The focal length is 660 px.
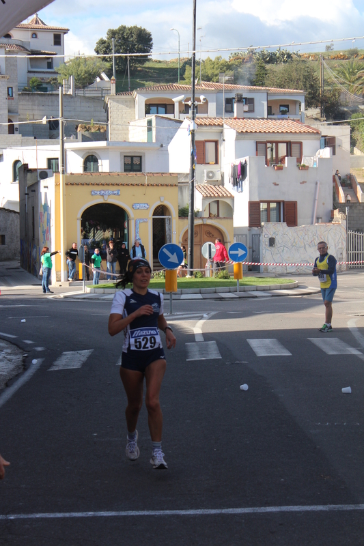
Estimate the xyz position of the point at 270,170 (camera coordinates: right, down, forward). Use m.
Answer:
(5.07, -5.92, 38.25)

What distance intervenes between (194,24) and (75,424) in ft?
87.2

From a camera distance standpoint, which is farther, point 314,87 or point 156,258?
point 314,87

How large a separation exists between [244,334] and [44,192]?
22165mm

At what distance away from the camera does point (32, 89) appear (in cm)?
7719

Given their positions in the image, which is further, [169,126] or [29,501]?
[169,126]

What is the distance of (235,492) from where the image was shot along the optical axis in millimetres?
5055

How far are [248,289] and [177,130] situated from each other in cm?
2714

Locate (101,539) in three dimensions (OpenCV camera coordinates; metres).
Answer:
(-0.51, 1.70, 4.24)

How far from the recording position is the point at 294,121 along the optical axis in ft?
155

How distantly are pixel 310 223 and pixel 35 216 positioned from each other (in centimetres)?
1603

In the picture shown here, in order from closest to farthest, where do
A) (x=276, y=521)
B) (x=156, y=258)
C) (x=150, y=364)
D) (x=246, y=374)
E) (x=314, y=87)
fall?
(x=276, y=521)
(x=150, y=364)
(x=246, y=374)
(x=156, y=258)
(x=314, y=87)

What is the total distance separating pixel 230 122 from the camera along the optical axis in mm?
43375

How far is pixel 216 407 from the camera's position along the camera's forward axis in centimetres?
770

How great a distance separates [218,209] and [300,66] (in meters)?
43.9

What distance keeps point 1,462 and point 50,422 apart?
3.16 metres

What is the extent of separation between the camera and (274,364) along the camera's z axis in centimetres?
1016

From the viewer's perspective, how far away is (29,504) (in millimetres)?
4914

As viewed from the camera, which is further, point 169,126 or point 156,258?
point 169,126

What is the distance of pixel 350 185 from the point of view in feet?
166

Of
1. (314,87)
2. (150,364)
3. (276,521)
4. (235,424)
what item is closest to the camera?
(276,521)

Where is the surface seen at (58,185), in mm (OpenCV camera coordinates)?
(-5769, -4064, 31016)

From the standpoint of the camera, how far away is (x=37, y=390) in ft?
29.9
